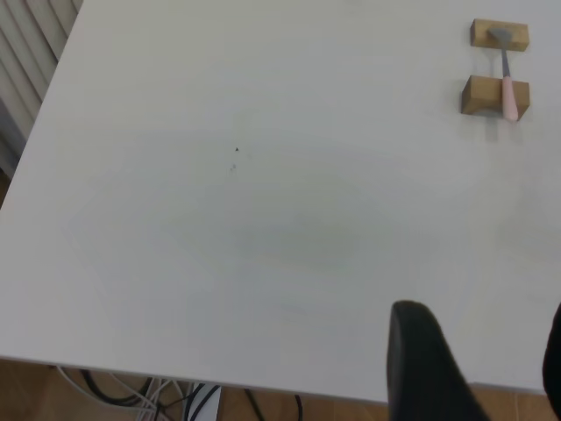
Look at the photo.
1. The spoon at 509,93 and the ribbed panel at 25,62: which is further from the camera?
ribbed panel
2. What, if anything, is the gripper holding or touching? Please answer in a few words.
Nothing that can be seen.
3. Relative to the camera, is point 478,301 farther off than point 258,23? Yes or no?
no
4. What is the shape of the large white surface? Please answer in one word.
Rectangular
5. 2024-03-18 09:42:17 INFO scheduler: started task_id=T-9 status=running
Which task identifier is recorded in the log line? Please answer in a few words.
Task T-9
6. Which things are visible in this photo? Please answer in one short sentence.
The photo shows a white tabletop, wooden blocks, a utensil with a pink handle, cables, a ribbed grey surface and dark gripper fingers.
